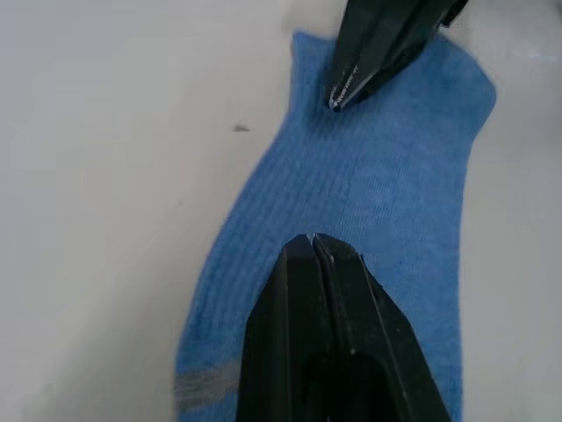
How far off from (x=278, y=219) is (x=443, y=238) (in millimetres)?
57

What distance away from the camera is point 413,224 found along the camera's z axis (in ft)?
0.369

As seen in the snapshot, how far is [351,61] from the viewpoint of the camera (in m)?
0.114

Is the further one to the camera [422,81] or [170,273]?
[422,81]

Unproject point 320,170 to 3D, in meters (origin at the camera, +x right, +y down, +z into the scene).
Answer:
(0.011, -0.012, 0.115)

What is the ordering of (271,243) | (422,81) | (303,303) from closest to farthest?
1. (303,303)
2. (271,243)
3. (422,81)

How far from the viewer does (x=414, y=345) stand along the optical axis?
6.0 centimetres

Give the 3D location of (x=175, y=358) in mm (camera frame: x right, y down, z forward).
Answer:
(-29, 39, 88)

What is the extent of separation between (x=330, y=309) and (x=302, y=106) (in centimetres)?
8.8

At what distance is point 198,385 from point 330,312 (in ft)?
0.144

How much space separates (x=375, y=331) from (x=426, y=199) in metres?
0.071

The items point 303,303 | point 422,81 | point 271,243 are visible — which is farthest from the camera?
point 422,81

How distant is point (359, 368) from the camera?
5.7cm

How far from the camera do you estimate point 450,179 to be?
12.6cm

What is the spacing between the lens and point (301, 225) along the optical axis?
104 millimetres

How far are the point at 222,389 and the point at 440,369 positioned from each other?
66 mm

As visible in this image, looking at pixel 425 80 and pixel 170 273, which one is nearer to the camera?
pixel 170 273

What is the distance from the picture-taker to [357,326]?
6.0cm

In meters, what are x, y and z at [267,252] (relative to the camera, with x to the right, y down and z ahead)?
(-0.005, 0.013, 0.095)

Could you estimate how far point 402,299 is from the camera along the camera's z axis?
0.324 feet

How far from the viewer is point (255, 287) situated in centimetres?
8.7

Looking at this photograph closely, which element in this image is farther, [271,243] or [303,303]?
[271,243]
